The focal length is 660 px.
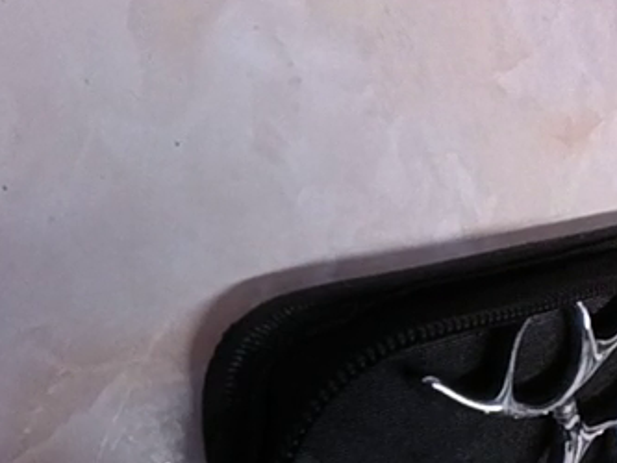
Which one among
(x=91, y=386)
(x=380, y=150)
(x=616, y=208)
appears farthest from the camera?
(x=616, y=208)

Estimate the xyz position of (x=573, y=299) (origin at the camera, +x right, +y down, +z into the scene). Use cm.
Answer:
(5.3, 1.3, 12.4)

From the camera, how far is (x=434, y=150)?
115 mm

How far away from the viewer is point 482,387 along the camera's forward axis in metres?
0.119

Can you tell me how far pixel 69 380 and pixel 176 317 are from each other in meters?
0.018

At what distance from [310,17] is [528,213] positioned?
0.059 m

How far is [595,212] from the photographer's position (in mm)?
140

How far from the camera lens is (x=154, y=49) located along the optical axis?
8.9 centimetres

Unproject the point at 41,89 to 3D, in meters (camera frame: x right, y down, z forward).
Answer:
(-0.035, -0.019, 0.081)

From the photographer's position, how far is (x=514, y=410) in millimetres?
121

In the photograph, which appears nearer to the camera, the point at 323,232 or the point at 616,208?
the point at 323,232

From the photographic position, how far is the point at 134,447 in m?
0.087

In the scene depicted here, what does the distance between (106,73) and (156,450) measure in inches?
2.12

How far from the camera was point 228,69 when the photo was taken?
0.095m

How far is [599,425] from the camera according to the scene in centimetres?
13.5

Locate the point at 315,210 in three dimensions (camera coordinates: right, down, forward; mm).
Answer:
(1, -3, 102)

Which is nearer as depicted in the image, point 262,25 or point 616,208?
point 262,25

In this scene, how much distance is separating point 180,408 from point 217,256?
2.3cm

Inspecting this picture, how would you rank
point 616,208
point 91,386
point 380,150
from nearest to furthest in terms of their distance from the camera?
1. point 91,386
2. point 380,150
3. point 616,208

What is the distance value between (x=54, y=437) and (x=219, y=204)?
0.133ft

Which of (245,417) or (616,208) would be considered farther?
(616,208)

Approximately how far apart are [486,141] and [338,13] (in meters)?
0.038

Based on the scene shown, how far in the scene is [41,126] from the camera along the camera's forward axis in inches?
3.18
